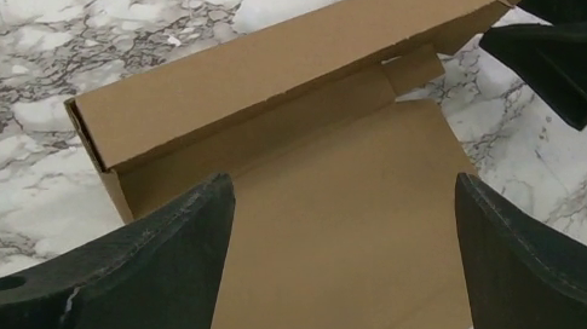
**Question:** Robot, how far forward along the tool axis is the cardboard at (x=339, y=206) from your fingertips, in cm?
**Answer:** 9.7 cm in the pointing direction.

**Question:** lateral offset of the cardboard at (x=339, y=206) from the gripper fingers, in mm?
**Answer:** Maybe 11 mm to the left.

